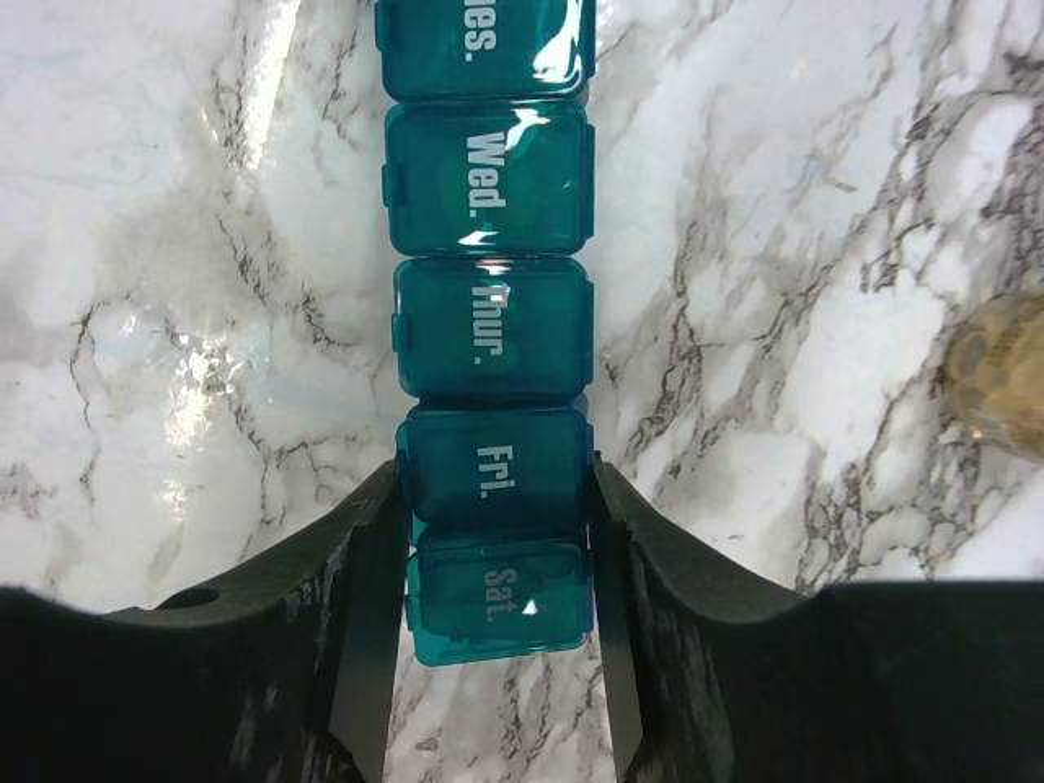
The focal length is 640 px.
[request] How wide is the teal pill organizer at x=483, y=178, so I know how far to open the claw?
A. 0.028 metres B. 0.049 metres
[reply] A
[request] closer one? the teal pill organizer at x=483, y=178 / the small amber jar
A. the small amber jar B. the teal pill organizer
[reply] B
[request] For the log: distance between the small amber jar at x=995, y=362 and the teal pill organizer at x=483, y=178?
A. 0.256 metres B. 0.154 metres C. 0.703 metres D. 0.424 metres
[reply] B
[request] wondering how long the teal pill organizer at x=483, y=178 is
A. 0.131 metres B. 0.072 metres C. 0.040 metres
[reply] C
